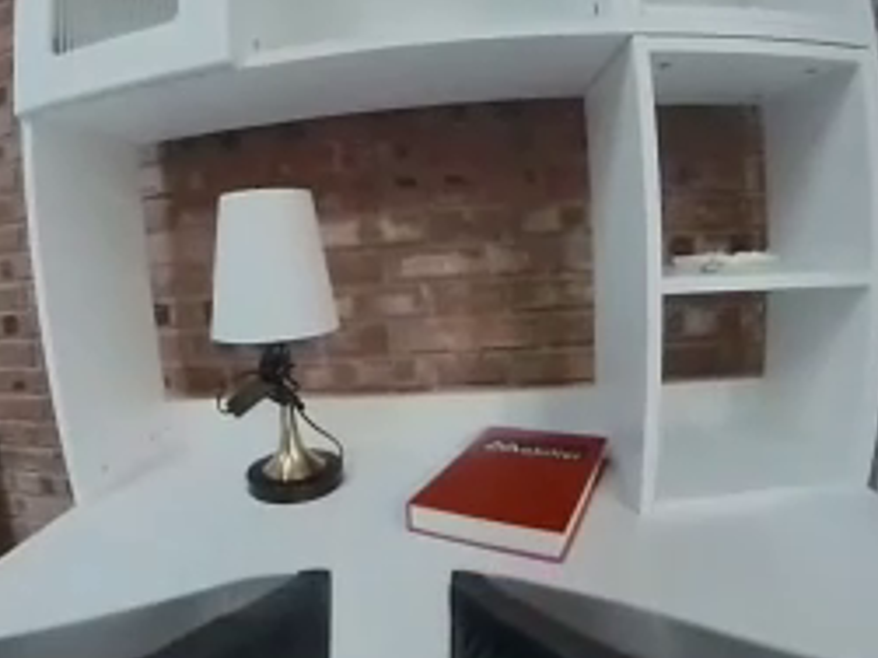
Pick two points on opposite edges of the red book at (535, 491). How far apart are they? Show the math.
True size ≈ 17.3 cm
Opposite edges: (442, 472), (590, 502)
Size in the image = sqrt((590 - 442)^2 + (502 - 472)^2) = 151 px
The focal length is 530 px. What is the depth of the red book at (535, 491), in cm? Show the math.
Distance = focal length * true size / size in the image = 530 * 17.3 / 151 = 60.7 cm
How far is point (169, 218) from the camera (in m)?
0.889
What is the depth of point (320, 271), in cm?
62.7
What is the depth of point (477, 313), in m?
0.841
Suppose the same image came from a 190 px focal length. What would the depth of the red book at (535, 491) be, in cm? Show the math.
Distance = focal length * true size / size in the image = 190 * 17.3 / 151 = 21.8 cm
